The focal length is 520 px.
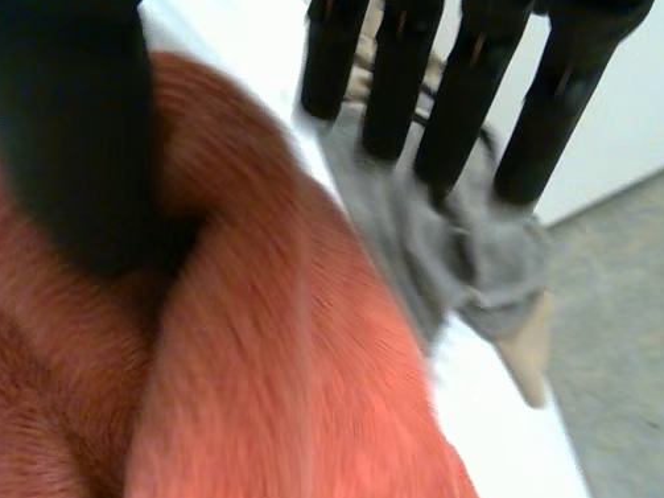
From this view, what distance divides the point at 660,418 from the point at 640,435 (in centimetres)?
3.2

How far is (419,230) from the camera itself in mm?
416

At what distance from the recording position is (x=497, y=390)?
49.4 cm

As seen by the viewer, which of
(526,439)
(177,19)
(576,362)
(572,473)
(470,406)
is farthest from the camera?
(576,362)

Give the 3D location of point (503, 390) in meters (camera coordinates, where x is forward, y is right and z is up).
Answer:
(0.511, 0.169, -0.140)

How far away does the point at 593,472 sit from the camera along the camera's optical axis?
64.4cm

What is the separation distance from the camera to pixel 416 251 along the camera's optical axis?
412 mm

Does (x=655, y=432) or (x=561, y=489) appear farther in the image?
(x=655, y=432)

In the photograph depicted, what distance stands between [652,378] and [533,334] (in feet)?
0.744

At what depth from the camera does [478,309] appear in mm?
506

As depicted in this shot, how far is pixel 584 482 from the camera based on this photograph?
2.075ft

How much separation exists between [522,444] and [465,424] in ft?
0.428

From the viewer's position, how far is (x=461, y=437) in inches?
14.49

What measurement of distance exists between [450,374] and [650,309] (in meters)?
0.460

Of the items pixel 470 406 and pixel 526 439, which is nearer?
pixel 470 406

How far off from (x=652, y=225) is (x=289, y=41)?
631 mm

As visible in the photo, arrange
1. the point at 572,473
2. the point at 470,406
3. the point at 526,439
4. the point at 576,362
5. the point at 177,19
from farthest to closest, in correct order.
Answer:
the point at 576,362
the point at 572,473
the point at 526,439
the point at 470,406
the point at 177,19

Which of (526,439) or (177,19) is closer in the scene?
(177,19)

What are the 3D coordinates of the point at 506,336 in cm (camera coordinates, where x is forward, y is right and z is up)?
(55.0, 18.4, -9.2)

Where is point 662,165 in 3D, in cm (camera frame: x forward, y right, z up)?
(80.5, 51.1, 12.9)

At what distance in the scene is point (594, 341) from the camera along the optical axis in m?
0.737

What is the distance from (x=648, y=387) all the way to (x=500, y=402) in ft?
0.999

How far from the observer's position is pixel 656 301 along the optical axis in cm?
71.3
